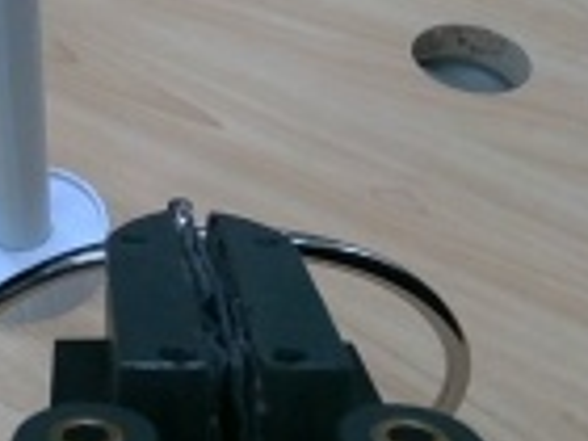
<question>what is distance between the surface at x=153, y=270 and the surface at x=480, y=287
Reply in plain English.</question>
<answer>It comes to 24cm.</answer>
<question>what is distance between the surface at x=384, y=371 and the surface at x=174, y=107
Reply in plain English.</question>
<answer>It comes to 14cm.</answer>
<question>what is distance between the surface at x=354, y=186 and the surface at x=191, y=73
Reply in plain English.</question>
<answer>It comes to 9cm.</answer>
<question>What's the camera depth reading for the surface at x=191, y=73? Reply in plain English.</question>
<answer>38cm or so.</answer>
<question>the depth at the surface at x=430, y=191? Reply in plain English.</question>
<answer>I'd estimate 35cm.</answer>
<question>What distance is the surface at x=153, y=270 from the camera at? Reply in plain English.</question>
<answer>I'd say 10cm.</answer>
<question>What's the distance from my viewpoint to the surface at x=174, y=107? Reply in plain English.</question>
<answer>Around 36cm.</answer>
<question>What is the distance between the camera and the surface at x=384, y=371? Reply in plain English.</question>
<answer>It's about 29cm away.</answer>
